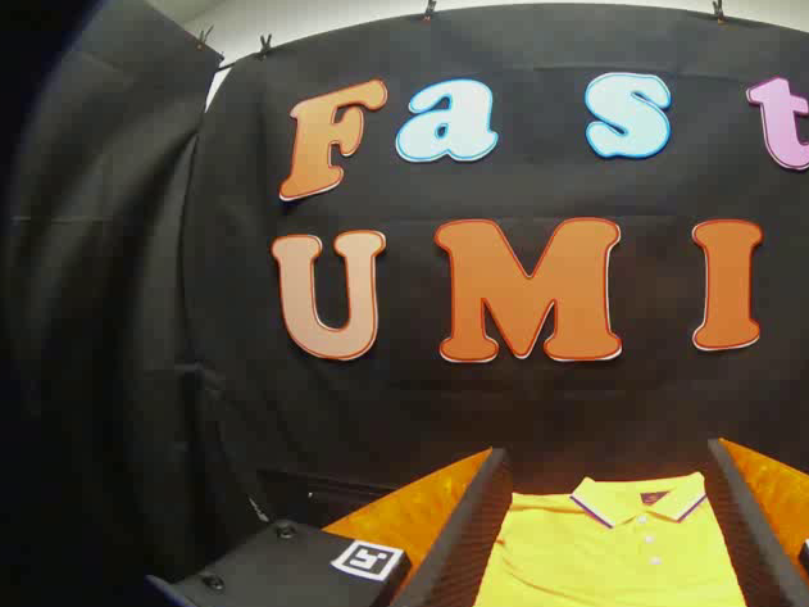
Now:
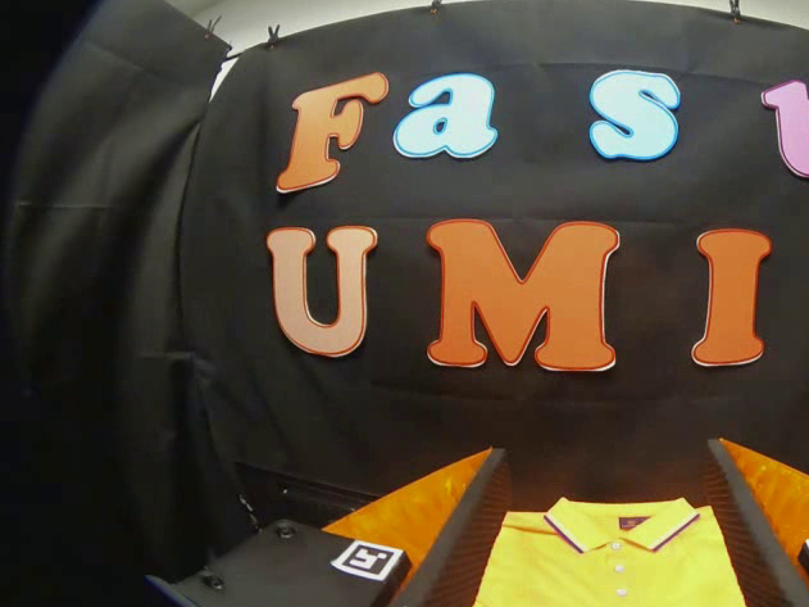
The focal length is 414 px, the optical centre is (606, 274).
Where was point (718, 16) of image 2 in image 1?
[703, 17]
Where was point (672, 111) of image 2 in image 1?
[663, 110]
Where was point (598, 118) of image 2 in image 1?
[593, 119]
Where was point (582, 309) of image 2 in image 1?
[588, 302]
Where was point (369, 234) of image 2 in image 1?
[377, 237]
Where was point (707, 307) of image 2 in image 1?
[704, 295]
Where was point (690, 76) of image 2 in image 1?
[679, 76]
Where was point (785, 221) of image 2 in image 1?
[774, 210]
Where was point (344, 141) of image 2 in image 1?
[346, 148]
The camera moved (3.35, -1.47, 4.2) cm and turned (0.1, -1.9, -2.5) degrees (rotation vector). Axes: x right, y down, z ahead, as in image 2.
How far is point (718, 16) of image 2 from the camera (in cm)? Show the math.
Same point in image 1: (703, 17)
Lens distortion: too large to triangulate
Depth ≈ 87.3 cm
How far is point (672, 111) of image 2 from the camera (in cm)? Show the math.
Same point in image 1: (663, 110)
Lens distortion: too large to triangulate
Depth ≈ 83.6 cm
